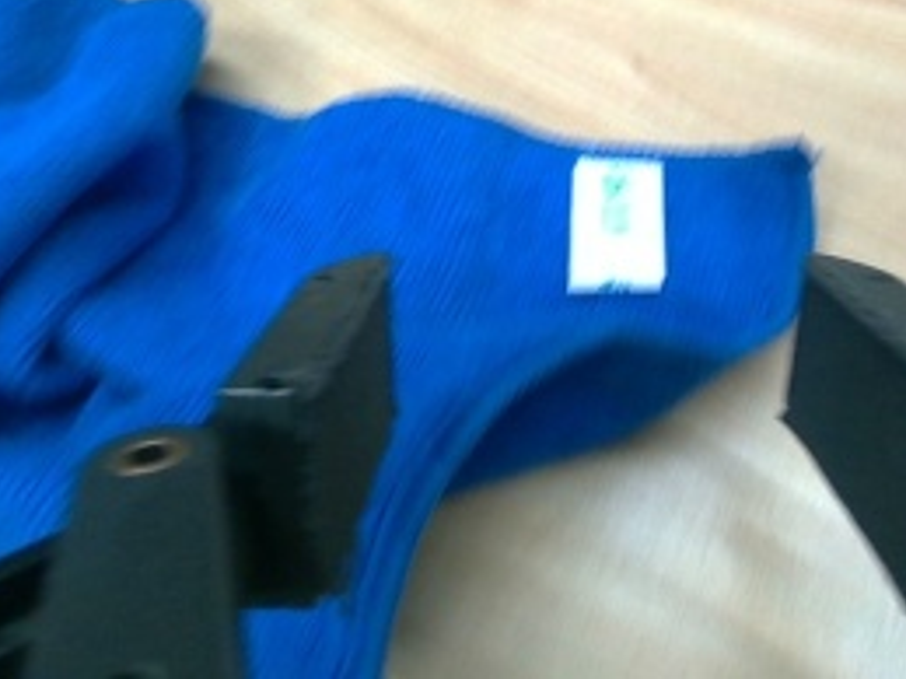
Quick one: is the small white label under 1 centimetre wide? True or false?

False.

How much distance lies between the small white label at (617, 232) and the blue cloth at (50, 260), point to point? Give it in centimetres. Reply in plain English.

distance from the small white label at (617, 232) to the blue cloth at (50, 260) is roughly 12.7 centimetres

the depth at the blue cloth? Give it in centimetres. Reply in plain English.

The picture puts the blue cloth at a depth of 16.8 centimetres.

